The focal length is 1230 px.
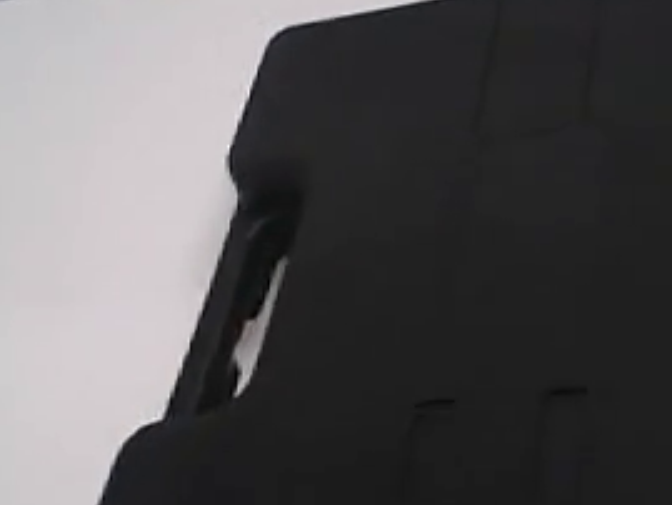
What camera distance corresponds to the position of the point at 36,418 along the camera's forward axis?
49.7 cm

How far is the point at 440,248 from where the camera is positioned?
0.386 meters

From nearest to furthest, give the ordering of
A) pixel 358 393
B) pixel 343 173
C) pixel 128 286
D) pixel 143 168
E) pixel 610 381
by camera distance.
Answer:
pixel 610 381 < pixel 358 393 < pixel 343 173 < pixel 128 286 < pixel 143 168

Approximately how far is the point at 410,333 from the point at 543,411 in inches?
2.11

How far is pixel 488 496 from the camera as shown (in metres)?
0.320

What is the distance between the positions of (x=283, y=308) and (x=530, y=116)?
4.10 inches

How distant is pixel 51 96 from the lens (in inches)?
25.57

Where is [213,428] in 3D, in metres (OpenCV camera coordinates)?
(-0.037, 0.054, 0.376)

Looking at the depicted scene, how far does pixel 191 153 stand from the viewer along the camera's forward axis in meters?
0.573

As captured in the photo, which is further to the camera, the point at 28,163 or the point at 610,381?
the point at 28,163

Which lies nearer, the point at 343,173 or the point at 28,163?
the point at 343,173

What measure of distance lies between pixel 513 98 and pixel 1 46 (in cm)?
37.7

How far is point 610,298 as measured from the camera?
0.348 metres

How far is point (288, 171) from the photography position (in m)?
0.443

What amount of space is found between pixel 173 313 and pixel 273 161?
0.091 meters

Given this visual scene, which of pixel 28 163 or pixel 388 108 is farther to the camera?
pixel 28 163

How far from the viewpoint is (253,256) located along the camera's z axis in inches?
17.74

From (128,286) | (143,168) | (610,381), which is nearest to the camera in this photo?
(610,381)

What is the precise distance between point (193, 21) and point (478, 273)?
0.318m

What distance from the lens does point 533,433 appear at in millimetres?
328

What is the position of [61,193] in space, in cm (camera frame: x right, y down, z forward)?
(-12.6, -2.6, 59.0)

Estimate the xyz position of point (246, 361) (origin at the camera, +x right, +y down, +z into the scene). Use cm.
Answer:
(-3.1, 3.8, 43.3)

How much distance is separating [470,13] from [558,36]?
1.62 inches
